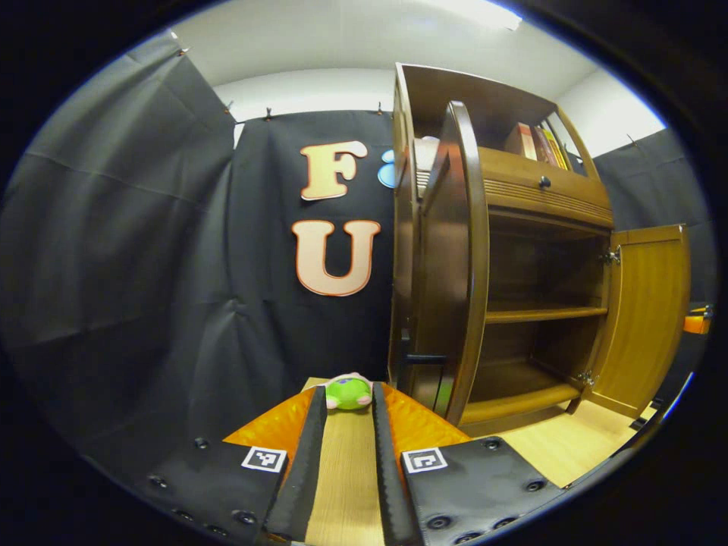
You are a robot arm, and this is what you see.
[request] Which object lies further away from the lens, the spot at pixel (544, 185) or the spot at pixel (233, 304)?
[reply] the spot at pixel (233, 304)
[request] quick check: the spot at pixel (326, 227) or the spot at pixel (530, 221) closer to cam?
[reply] The spot at pixel (530, 221).
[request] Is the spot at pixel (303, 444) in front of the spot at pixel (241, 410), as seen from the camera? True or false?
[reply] True.
